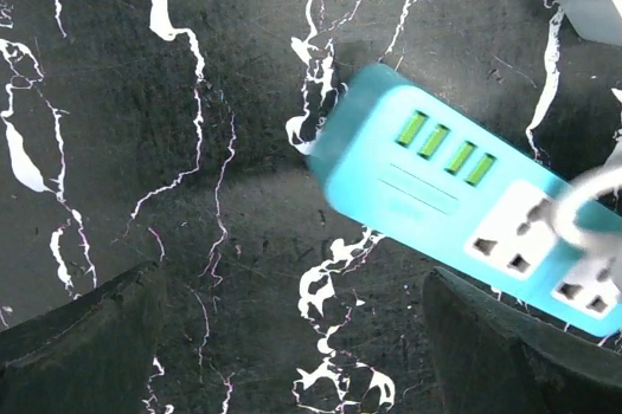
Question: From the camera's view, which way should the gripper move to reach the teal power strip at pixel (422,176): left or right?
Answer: right

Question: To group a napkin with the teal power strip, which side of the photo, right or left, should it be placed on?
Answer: right

